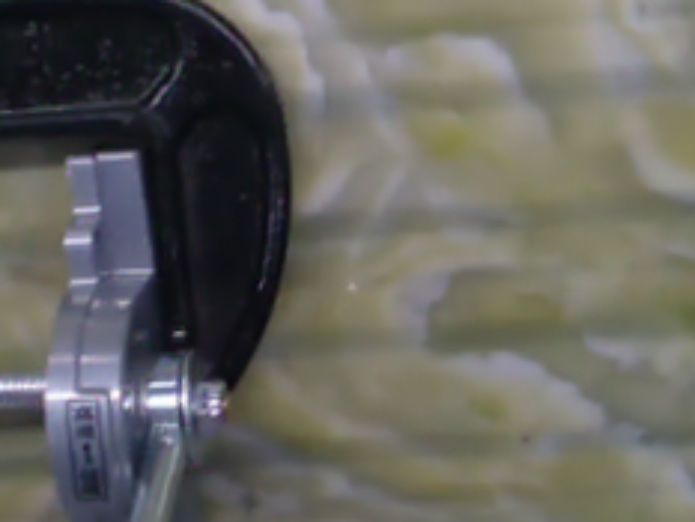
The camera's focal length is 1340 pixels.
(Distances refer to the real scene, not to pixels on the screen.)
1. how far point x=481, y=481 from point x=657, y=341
roughly 75 millimetres
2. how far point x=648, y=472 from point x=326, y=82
roughly 171 millimetres
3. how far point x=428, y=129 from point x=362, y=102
roughly 22 millimetres
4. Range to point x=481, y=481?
roughly 462 millimetres
